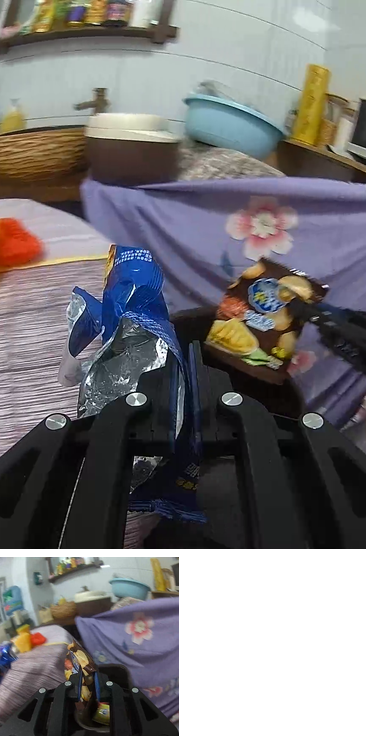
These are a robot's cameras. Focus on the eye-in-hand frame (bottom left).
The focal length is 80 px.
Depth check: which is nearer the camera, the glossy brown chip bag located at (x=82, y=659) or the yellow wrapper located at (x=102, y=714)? The glossy brown chip bag.
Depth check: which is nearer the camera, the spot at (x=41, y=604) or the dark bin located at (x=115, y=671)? The dark bin located at (x=115, y=671).
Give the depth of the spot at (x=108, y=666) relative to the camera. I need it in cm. 39.6 centimeters.
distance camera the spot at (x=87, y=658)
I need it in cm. 11.6 centimeters.
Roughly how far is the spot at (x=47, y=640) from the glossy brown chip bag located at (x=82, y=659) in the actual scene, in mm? 332 millimeters.
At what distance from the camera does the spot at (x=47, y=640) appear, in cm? 37.9 centimeters.
